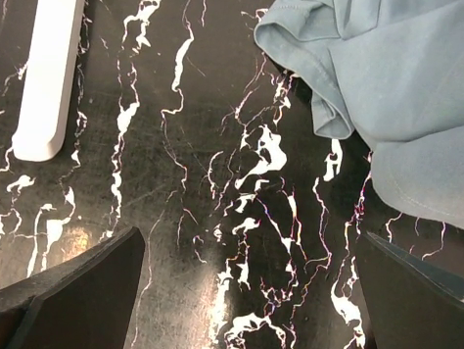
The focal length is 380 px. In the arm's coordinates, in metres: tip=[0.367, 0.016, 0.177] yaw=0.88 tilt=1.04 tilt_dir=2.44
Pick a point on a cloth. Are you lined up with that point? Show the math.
Cloth: at (425, 51)
Going straight down, the gripper lands at: (244, 247)
Error right in the picture ≈ 0.121 m
Error up in the picture ≈ 0.127 m
Picture right, in the arm's axes = (cos(yaw), sin(yaw)) = (cos(0.88), sin(0.88)) = (0.637, 0.771)
Picture up, in the arm's axes = (-sin(yaw), cos(yaw)) = (-0.771, 0.637)
Move = error right × picture right + error up × picture up = 0.121 × (0.637, 0.771) + 0.127 × (-0.771, 0.637) = (-0.021, 0.174) m
New position = tip + move = (0.367, 0.016) + (-0.021, 0.174) = (0.346, 0.190) m
Distance to move = √((-0.021)² + 0.174²) = 0.175 m
Lined up (within 0.02 m)? 0.175 ≥ 0.02, so no
